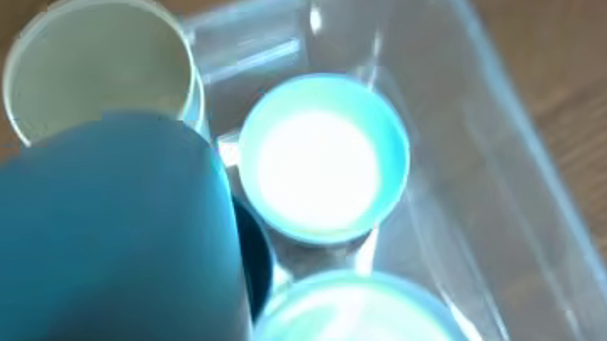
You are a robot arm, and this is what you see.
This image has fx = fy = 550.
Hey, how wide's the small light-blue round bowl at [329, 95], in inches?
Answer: 4.8 inches
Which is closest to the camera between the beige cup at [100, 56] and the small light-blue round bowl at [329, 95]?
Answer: the beige cup
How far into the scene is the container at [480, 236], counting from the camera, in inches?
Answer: 17.3 inches
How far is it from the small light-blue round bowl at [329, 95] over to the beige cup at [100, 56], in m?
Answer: 0.184 metres
